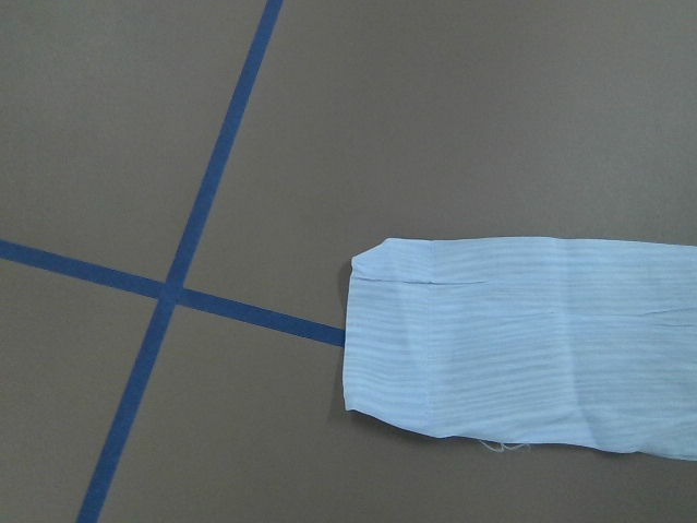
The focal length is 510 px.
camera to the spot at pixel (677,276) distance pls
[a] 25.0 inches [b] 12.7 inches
b
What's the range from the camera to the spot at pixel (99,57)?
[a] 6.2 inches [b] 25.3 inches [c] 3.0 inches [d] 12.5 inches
d
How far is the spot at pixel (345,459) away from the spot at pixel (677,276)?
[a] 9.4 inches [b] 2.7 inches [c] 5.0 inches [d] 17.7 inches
a
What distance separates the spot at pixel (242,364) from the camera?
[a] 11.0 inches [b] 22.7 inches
a
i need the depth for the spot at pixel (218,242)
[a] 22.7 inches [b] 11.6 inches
b
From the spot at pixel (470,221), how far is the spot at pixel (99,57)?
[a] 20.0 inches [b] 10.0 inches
b
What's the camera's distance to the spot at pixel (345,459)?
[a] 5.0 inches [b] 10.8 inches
b
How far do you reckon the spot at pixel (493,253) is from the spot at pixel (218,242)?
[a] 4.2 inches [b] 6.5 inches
b
